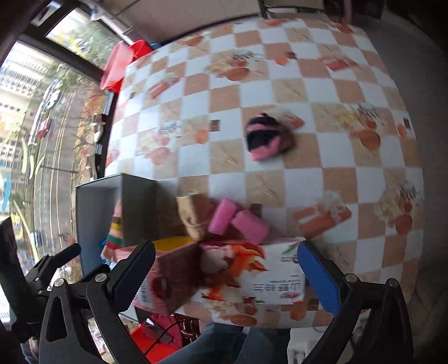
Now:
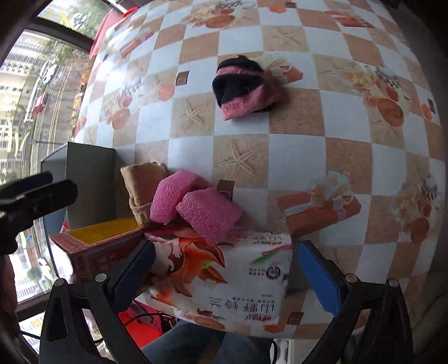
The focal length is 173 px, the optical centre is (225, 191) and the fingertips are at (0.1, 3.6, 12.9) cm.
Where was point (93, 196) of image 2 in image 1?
[141, 219]
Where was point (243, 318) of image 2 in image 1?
[278, 298]
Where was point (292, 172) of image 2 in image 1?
[301, 194]
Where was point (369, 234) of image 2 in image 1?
[360, 231]
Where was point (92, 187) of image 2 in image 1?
[140, 212]
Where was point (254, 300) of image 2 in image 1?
[286, 280]
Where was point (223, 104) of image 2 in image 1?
[252, 150]
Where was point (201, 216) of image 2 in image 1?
[249, 226]
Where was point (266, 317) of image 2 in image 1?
[294, 294]
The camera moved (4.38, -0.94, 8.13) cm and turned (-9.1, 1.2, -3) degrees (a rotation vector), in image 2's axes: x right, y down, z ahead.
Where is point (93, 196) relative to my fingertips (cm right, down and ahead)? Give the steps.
Same point in image 1: (141, 219)
Lens distortion: too large to triangulate
Estimated depth ~ 21.4 cm
Right of the camera ~ -20.8 cm
Down from the camera ~ 0.7 cm
Offset = (right, down, depth) - fingertips = (-20.8, 0.7, 21.4) - (0.1, 3.6, 12.9) = (-20.9, -2.9, 8.5) cm
Is that point where the fingertips would close? no
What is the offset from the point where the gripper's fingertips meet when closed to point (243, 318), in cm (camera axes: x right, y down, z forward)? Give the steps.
Same point in image 1: (278, 298)
Lens distortion: large, but it has little effect on this depth
With the camera's turn undone = (278, 298) rotated by (9.1, -1.2, 3) degrees = (266, 265)
Disparity in y = 265 - 318 = -53 px
Pixels from centre = 265 - 191 = 74 px
Depth = (focal length * move down - pixels from centre * move ahead) / disparity = (173 * (-0.94) - 74 * 8.13) / (-53) = (-162.62 - 601.62) / (-53) = -764.24 / (-53) = 14.4 cm
Right of the camera ~ 1.8 cm
Down from the camera ~ 13.2 cm
Offset = (right, down, depth) - fingertips = (1.8, 13.2, 14.4) - (0.1, 3.6, 12.9) = (1.7, 9.6, 1.5) cm
Is that point where the fingertips would close? no
